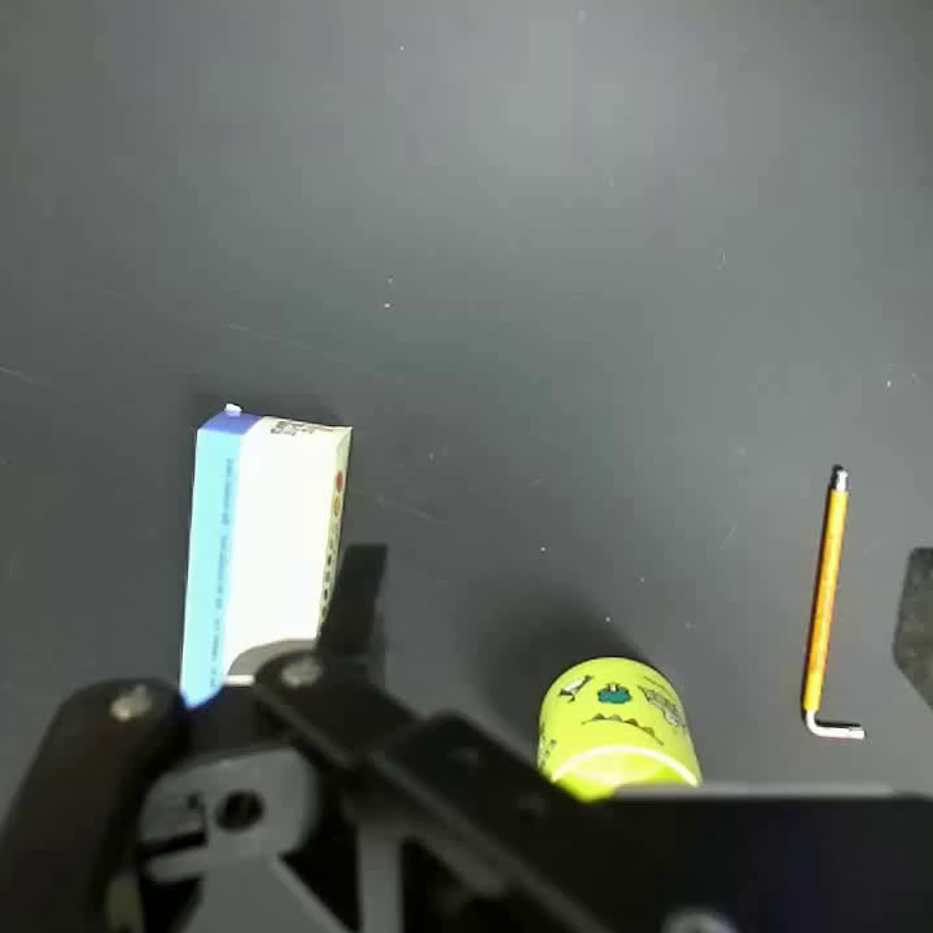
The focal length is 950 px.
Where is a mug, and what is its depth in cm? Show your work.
Pixel: (613, 712)
Edges: (538, 736), (686, 716)
Size in the image = √((686 − 538)² + (736 − 716)²) = 149 px
Actual size ≈ 7.9 cm
Distance from the camera = focal length × actual size ÷ size in the image = 950 × 7.9 ÷ 149 = 50.4 cm
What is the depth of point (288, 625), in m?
0.49
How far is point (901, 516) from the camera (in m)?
0.51
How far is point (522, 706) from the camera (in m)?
0.57
